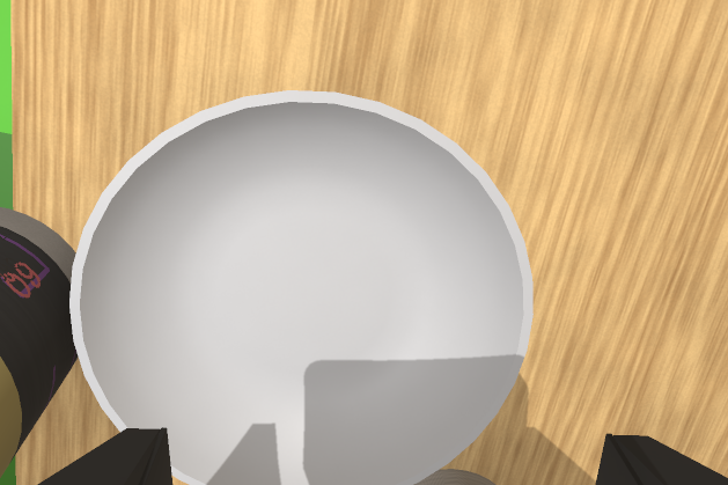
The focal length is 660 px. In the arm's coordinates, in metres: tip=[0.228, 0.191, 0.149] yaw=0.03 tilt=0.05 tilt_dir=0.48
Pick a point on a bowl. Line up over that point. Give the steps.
Bowl: pixel (302, 299)
Going straight down, the gripper lands at: (348, 264)
Offset right in the picture ≈ -0.015 m
Offset up in the picture ≈ -0.013 m
Picture right, in the arm's axes = (cos(yaw), sin(yaw)) = (cos(0.03), sin(0.03)) = (1.000, 0.030)
Picture up, in the arm's axes = (-sin(yaw), cos(yaw)) = (-0.030, 1.000)
Move = offset right × picture right + offset up × picture up = -0.015 × (1.000, 0.030) + (-0.013) × (-0.030, 1.000) = (-0.015, -0.013) m
New position = tip + move = (0.228, 0.191) + (-0.015, -0.013) = (0.213, 0.178) m
Length of the move = √((-0.015)² + (-0.013)²) = 0.01985 m
Lined up before moving (within 0.02 m)? 0.01985 < 0.02, so yes
